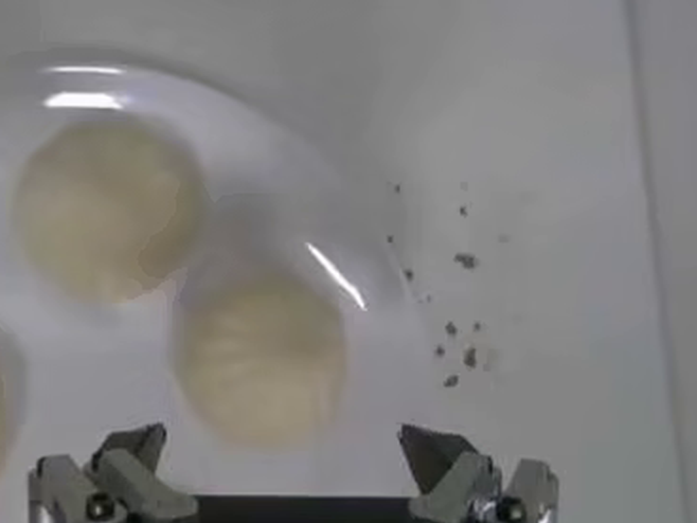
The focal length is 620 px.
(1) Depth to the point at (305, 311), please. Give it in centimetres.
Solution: 30.4 cm
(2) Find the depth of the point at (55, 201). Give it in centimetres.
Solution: 26.1 cm
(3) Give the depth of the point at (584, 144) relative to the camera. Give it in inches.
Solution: 15.6 in
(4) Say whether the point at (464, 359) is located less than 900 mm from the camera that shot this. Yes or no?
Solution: yes
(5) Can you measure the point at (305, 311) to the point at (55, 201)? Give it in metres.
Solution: 0.127 m
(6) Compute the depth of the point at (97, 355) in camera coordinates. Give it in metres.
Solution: 0.264 m
